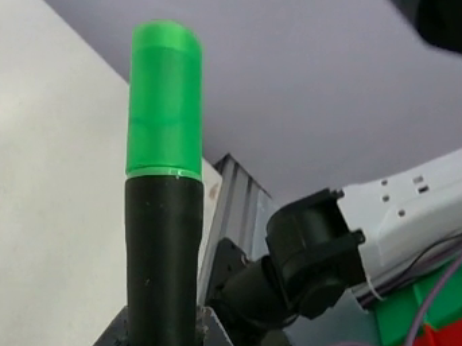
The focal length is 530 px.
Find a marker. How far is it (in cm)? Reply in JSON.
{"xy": [165, 306], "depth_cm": 10.5}
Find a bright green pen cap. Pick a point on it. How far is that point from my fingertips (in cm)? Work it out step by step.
Where the fingertips would meet: pixel (175, 314), depth ≈ 14.8 cm
Bright green pen cap: pixel (166, 96), depth ≈ 10.3 cm
Forward = object depth - fingertip depth = 10.3 - 14.8 = -4.5 cm
Right of the fingertips ≈ 0.1 cm
Down from the fingertips ≈ -5.0 cm
Distance = sqrt(forward^2 + right^2 + down^2) = sqrt((-4.5)^2 + 0.1^2 + (-5.0)^2) = 6.7 cm
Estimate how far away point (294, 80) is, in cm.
68.8
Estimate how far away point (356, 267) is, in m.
0.420
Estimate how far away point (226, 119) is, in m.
0.728
